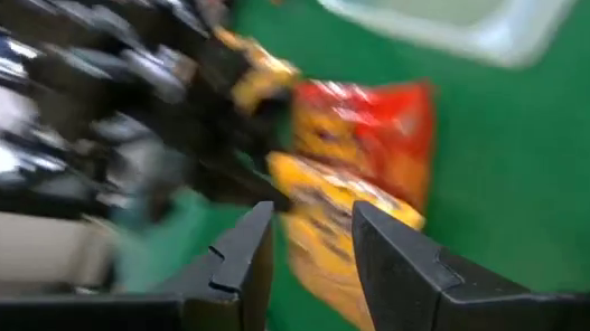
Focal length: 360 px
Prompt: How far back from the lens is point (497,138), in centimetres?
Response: 25.2 centimeters

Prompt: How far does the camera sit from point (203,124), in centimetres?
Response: 29.3 centimeters

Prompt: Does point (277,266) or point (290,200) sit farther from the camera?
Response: point (277,266)

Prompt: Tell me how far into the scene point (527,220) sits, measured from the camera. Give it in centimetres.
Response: 22.7 centimeters

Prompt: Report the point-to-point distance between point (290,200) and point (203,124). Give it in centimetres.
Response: 9.3 centimeters

